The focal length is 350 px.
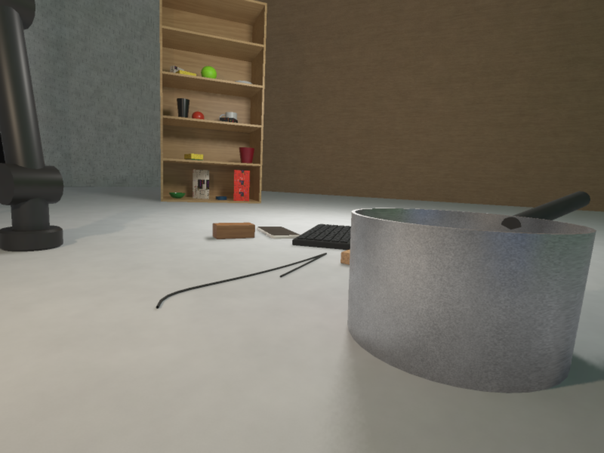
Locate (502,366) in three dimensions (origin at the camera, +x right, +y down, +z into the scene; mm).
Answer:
(141, 98, 246)

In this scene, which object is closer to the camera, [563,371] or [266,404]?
[266,404]

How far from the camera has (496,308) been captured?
24.0cm

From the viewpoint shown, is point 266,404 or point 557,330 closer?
point 266,404

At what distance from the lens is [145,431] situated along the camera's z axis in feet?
0.64

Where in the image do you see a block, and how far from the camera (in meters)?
(233, 230), 0.821 meters

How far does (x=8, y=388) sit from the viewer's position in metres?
0.23

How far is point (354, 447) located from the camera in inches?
7.53

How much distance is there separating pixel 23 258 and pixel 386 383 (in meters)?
0.59

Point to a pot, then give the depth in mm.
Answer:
(470, 293), 242 mm

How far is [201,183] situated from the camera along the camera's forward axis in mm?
2045

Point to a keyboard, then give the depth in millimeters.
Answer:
(325, 237), 800 millimeters

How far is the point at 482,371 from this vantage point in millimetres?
248

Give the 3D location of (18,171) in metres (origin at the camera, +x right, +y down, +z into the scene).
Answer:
(-0.477, -0.093, 0.590)

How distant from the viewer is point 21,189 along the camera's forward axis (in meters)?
0.59

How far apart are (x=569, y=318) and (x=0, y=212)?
1.44 m

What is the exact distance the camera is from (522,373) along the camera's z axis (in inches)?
9.74

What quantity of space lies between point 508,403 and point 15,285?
53.1cm

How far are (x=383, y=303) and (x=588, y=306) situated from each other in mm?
345

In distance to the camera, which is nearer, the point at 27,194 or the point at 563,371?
the point at 563,371
